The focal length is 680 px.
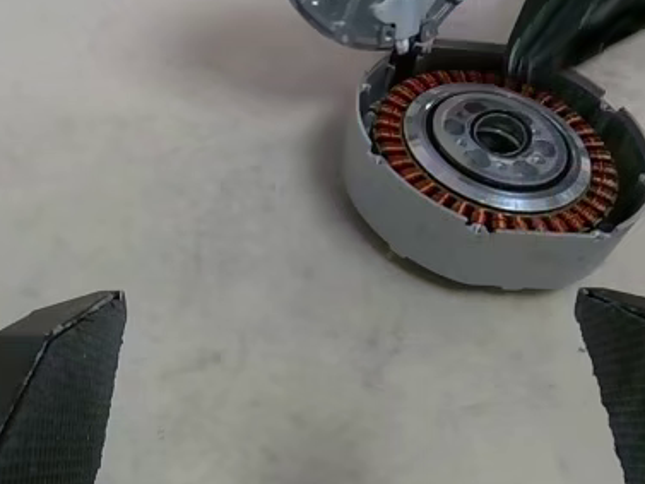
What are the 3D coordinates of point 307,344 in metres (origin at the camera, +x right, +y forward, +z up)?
(-0.004, 0.184, -0.028)

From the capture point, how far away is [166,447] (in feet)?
0.519

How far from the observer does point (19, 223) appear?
0.193m

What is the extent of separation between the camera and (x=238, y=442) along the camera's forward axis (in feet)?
0.534

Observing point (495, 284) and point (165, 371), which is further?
point (495, 284)

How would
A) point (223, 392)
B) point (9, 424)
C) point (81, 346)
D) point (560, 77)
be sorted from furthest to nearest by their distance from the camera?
1. point (560, 77)
2. point (223, 392)
3. point (81, 346)
4. point (9, 424)

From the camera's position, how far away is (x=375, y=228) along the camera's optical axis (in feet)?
0.666

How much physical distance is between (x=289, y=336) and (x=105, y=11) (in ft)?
0.547

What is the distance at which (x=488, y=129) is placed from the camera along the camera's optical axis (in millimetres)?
219

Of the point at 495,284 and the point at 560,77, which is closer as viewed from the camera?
the point at 495,284

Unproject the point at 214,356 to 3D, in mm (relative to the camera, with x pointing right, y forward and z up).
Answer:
(-29, 176, -30)

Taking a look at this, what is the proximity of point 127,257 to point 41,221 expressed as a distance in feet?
0.096

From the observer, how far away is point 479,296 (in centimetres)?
20.6

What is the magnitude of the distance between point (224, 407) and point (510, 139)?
12.3 cm

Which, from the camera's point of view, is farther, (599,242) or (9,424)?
(599,242)

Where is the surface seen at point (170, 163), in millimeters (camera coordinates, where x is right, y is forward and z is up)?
(-50, 220, 26)

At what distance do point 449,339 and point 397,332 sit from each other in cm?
1.5

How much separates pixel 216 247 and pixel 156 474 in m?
0.071

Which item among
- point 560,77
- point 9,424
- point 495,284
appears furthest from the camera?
point 560,77

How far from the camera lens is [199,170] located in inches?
8.68

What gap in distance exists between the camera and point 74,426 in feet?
0.261

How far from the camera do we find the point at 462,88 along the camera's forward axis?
0.229 metres
